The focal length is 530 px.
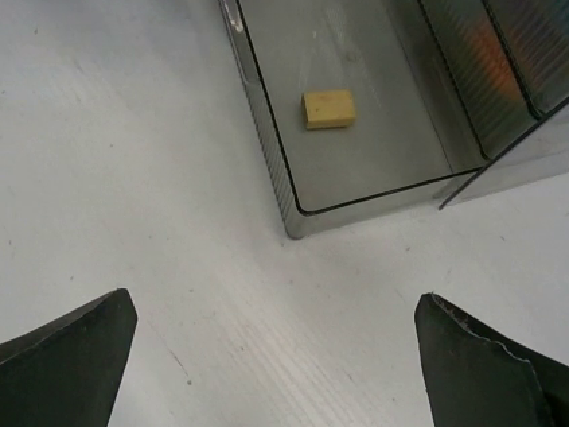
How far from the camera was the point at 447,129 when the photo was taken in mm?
374

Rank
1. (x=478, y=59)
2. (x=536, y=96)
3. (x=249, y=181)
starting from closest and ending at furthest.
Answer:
(x=536, y=96), (x=478, y=59), (x=249, y=181)

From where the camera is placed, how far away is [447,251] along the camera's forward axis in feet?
1.13

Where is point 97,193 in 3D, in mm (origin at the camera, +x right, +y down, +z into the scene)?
(-114, -12, 324)

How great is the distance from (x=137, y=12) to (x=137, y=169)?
0.388 ft

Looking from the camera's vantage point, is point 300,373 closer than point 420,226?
Yes

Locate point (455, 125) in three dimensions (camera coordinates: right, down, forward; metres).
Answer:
(0.121, -0.062, 0.375)

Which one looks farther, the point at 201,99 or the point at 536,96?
the point at 201,99

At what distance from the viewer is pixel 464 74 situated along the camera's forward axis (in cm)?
30.0

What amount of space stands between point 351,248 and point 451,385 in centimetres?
21.9

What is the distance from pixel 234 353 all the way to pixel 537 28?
0.744ft

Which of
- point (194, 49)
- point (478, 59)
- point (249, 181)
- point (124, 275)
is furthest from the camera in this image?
point (194, 49)

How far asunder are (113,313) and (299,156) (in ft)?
0.77

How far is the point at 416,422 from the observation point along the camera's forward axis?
0.30 metres

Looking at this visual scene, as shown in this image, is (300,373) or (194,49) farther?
(194,49)

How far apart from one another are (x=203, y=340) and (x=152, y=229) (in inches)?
2.90

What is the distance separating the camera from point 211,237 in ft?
1.06

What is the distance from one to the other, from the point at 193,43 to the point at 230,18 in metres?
0.04

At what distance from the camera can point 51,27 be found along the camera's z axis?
1.181 feet

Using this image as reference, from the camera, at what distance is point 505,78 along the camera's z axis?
0.27 metres

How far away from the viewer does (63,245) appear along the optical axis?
310 millimetres

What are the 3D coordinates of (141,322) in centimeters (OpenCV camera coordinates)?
(-8.2, 6.3, 30.0)

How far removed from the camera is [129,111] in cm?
34.6
